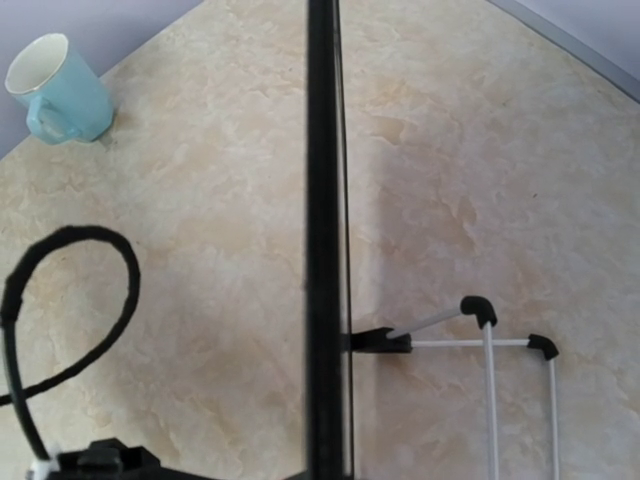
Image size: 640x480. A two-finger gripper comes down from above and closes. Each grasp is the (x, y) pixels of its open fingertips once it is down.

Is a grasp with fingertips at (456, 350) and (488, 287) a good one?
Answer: Yes

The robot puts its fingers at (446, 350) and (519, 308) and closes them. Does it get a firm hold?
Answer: Yes

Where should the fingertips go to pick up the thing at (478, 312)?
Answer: [[458, 340], [501, 307]]

